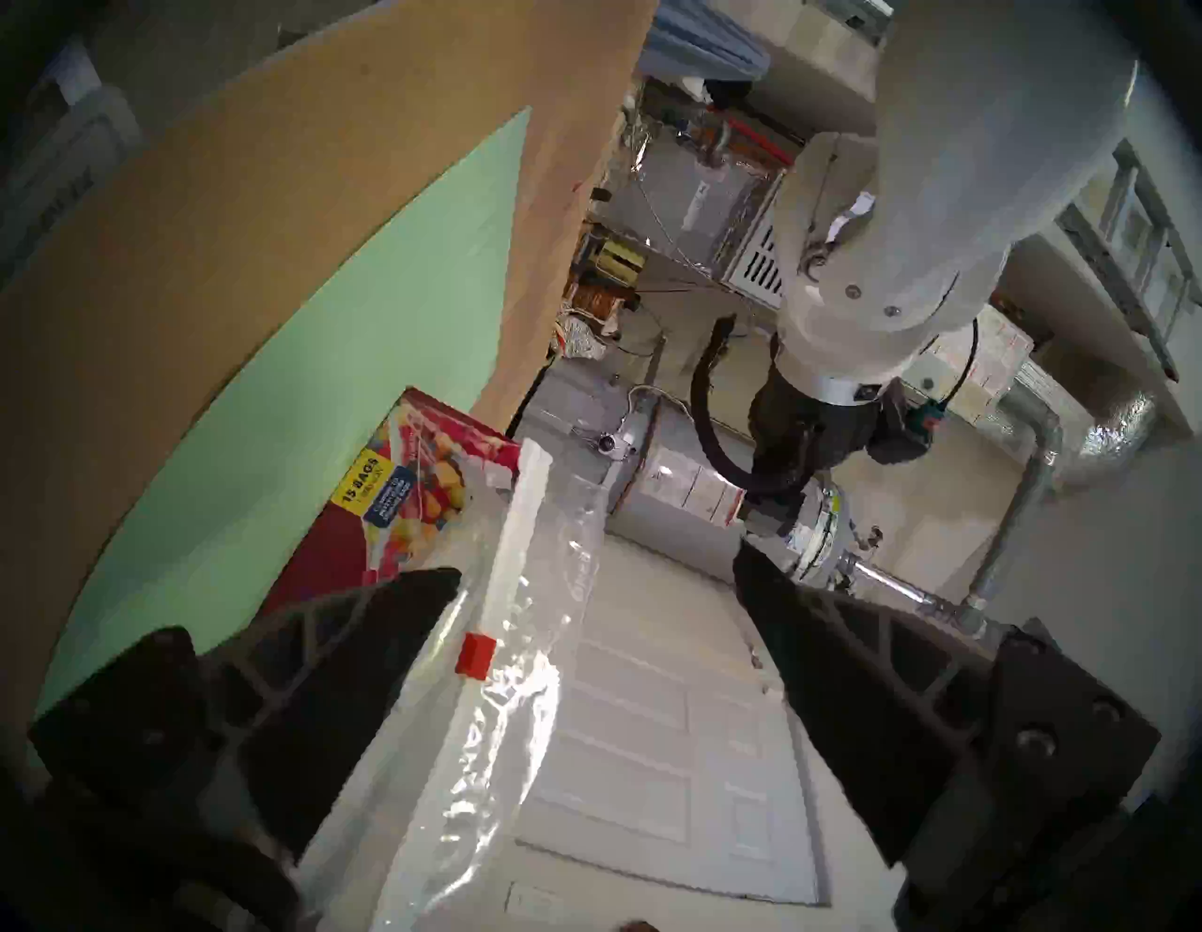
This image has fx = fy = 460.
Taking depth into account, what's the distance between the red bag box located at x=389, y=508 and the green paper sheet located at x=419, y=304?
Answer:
roughly 3.4 in
